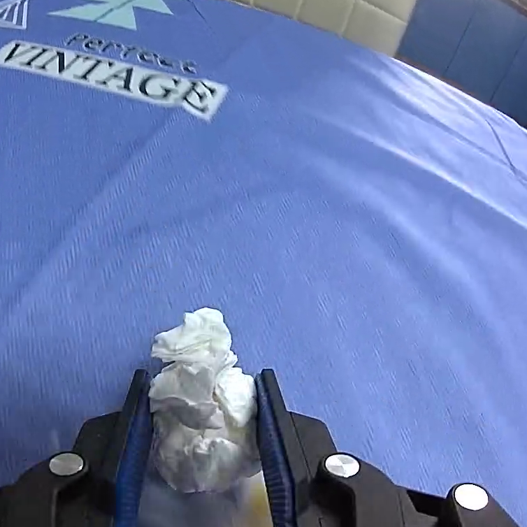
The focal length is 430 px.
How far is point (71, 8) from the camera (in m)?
0.31
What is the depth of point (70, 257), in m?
0.16
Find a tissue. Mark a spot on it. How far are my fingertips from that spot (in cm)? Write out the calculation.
Where the fingertips would meet: pixel (207, 403), depth ≈ 12.9 cm
Tissue: pixel (203, 400), depth ≈ 9.7 cm
Forward = object depth - fingertip depth = 9.7 - 12.9 = -3.2 cm
Right of the fingertips ≈ -0.1 cm
Down from the fingertips ≈ -1.0 cm
Distance = √(forward² + right² + down²) = √((-3.2)² + (-0.1)² + (-1.0)²) = 3.4 cm
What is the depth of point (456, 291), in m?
0.18
